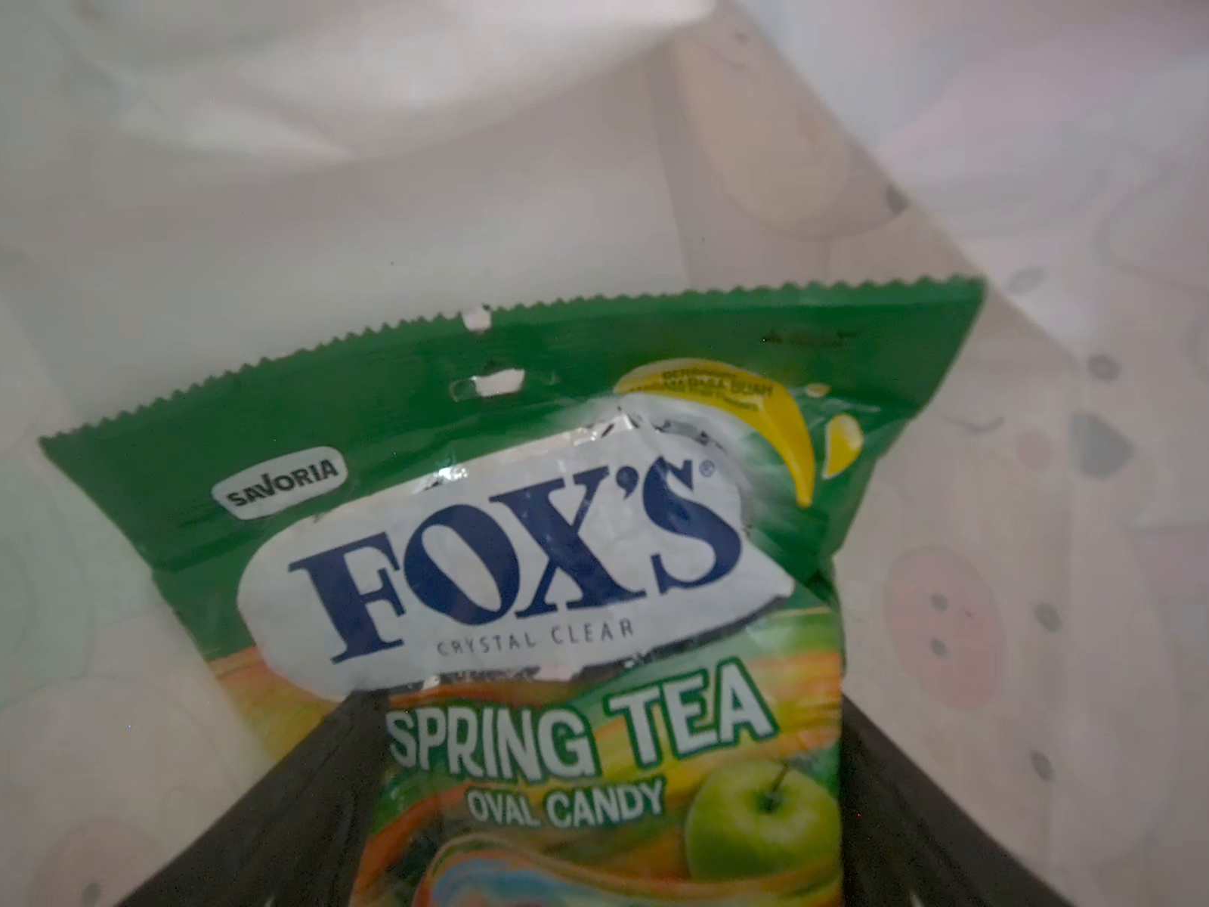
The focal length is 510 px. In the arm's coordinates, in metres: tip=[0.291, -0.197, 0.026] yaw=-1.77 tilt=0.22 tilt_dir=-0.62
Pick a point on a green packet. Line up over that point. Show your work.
Green packet: pixel (520, 518)
Spot straight below the gripper: (581, 724)
Offset right in the picture ≈ -0.010 m
Offset up in the picture ≈ 0.040 m
Picture right, in the arm's axes = (cos(yaw), sin(yaw)) = (cos(-1.77), sin(-1.77)) = (-0.198, -0.980)
Picture up, in the arm's axes = (-sin(yaw), cos(yaw)) = (0.980, -0.198)
Move = offset right × picture right + offset up × picture up = -0.010 × (-0.198, -0.980) + 0.040 × (0.980, -0.198) = (0.041, 0.002) m
Target = tip + move = (0.291, -0.197) + (0.041, 0.002) = (0.332, -0.195) m
Distance to move = √(0.041² + 0.002²) = 0.041 m
Lined up before the move (within 0.02 m)? 0.041 ≥ 0.02, so no
